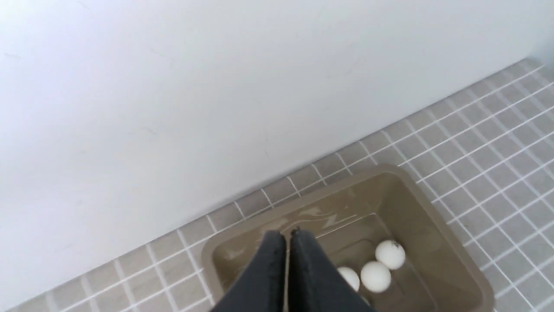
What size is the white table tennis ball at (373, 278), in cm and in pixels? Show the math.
Physical size: about 3.8 cm
Edge pixels: (365, 287), (386, 266)
Size in pixels = sqrt((386 - 365)^2 + (287 - 266)^2) = 30 px
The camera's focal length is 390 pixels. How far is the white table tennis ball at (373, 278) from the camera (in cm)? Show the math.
Depth = focal length * physical size / size in pixels = 390 * 3.8 / 30 = 49.4 cm
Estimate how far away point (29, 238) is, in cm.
43.5
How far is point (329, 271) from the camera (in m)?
0.09
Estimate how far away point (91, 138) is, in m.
0.36
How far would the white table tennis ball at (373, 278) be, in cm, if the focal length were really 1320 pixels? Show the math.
Depth = focal length * physical size / size in pixels = 1320 * 3.8 / 30 = 167.2 cm
